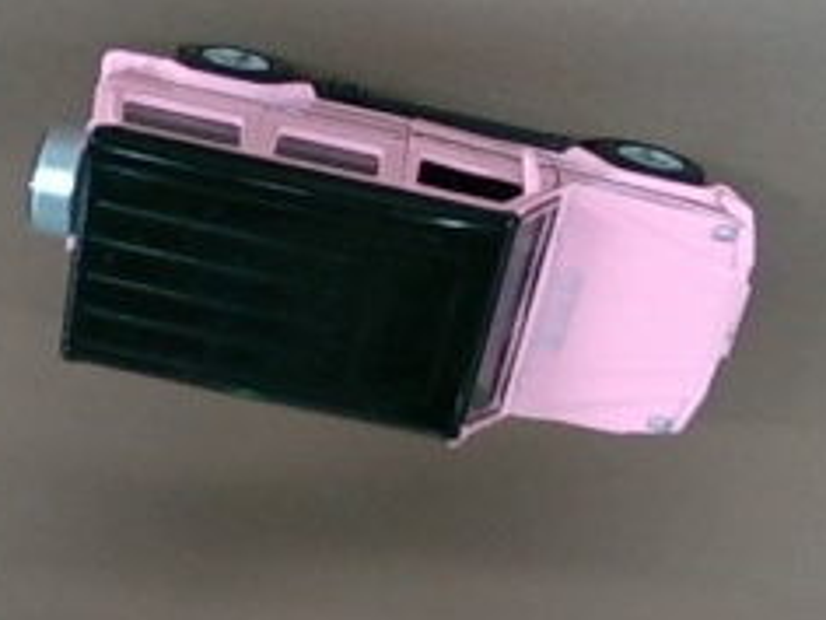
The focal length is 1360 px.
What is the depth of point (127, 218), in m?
0.224
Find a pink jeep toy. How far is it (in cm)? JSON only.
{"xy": [330, 246], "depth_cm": 22.5}
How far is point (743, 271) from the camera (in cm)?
24.8
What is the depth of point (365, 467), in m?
0.290
